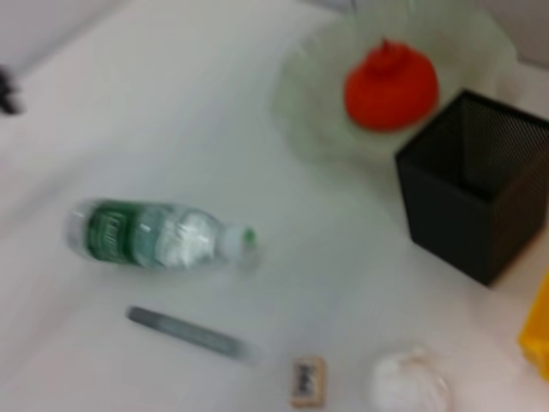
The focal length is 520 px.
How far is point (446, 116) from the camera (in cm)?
34.6
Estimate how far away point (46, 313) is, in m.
0.482
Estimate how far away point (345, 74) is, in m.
0.535
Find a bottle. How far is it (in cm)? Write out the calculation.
Position in the image: (155, 237)
Endpoints: (66, 230), (256, 242)
Size in pixels = √((256 − 66)² + (242 − 230)²) = 190 px
Real size ≈ 17.2 cm
Depth = focal length × real size / size in pixels = 520 × 17.2 / 190 = 47.1 cm
